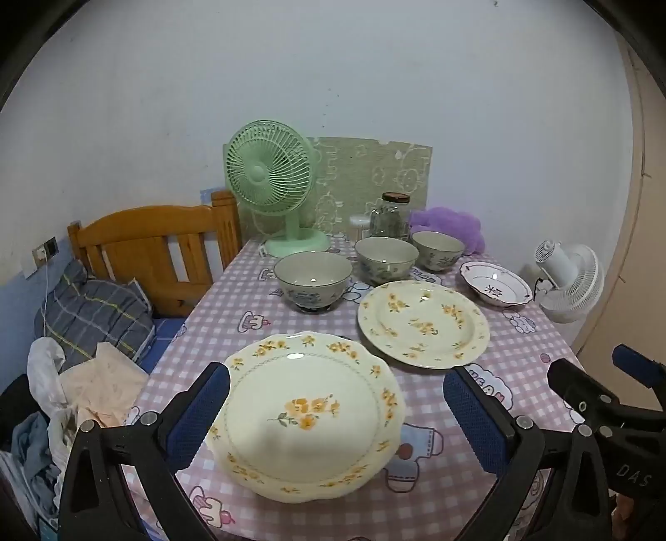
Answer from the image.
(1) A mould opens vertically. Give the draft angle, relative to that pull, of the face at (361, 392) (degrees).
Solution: 70
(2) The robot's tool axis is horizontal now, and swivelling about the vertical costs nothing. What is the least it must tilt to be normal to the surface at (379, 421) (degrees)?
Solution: 51
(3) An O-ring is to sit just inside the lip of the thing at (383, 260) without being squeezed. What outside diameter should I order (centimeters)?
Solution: 11.4
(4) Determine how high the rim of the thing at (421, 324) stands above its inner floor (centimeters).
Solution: 2.7
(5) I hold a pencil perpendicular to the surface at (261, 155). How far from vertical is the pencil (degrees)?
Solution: 90
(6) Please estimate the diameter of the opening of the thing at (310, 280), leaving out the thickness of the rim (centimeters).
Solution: 11.5
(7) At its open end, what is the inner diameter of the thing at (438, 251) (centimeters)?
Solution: 11.2
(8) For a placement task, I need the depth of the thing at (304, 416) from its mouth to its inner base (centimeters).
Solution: 2.9
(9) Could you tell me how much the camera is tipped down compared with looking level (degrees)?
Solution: 28
